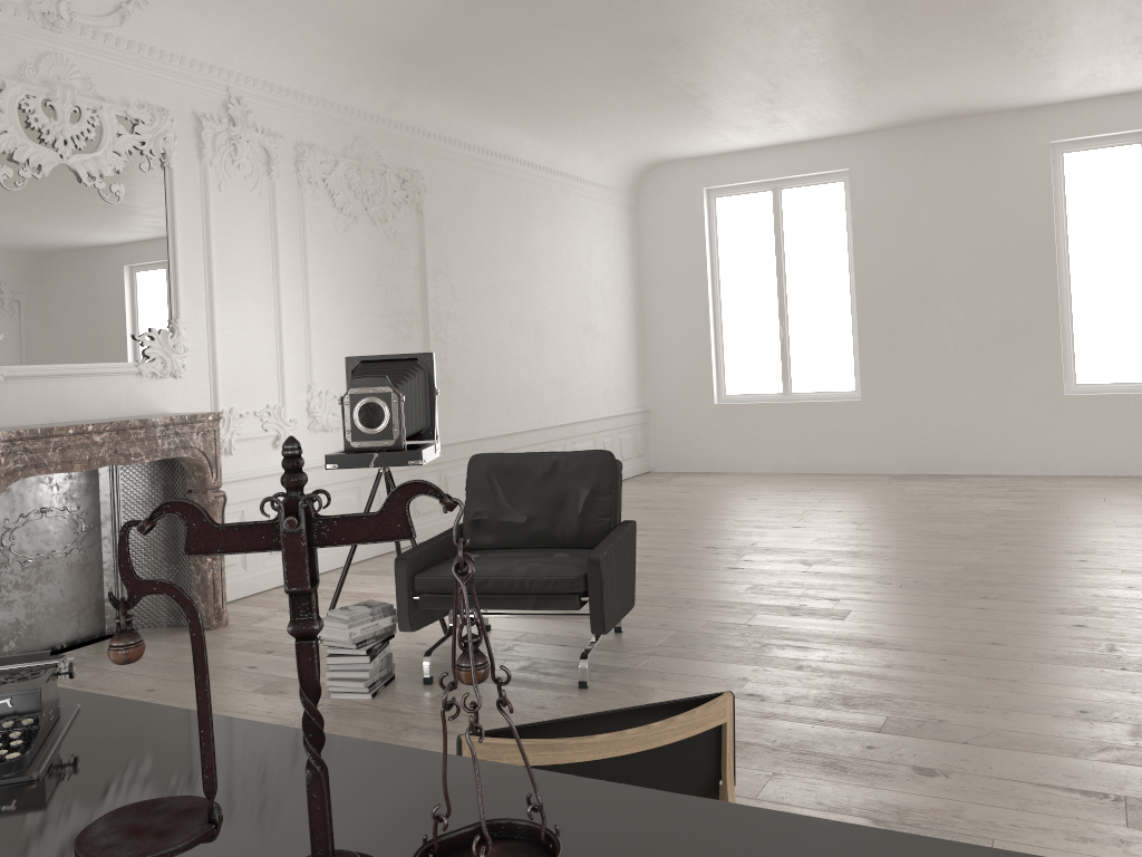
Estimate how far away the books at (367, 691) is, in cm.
447.4
